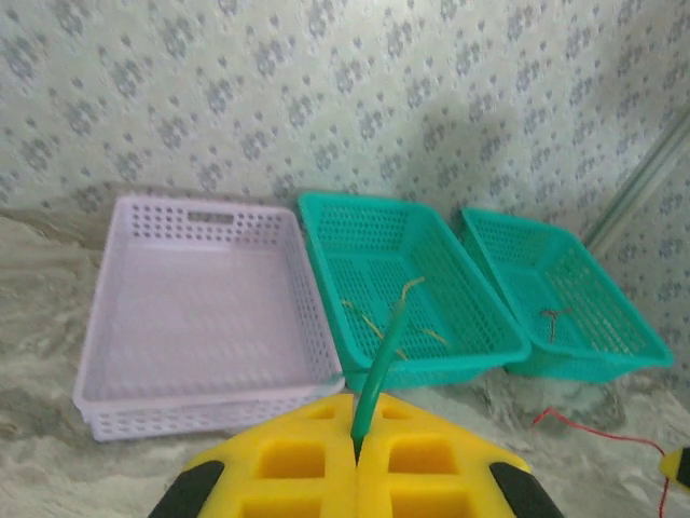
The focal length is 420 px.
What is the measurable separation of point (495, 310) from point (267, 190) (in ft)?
1.33

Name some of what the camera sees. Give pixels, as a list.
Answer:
- green cable [384,356]

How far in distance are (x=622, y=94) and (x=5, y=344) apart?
985 mm

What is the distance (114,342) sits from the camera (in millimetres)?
500

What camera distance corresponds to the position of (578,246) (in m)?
0.84

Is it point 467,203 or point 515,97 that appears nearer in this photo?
point 515,97

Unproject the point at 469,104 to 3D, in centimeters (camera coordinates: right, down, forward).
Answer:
(19.4, -25.3, 68.5)

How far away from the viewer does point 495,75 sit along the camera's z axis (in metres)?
0.66

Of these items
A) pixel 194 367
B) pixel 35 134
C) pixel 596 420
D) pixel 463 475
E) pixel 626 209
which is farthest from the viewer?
pixel 626 209

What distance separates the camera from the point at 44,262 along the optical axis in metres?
0.57

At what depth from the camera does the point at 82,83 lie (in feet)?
1.77

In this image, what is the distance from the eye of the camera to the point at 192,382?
491 millimetres

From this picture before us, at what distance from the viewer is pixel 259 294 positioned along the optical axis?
0.63 metres

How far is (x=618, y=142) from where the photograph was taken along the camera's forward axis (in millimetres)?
810

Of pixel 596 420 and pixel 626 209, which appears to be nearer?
pixel 596 420

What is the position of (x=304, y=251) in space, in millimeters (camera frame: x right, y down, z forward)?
(-66, -11, 613)

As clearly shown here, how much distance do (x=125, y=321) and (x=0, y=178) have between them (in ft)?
0.96

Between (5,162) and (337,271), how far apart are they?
0.50 metres
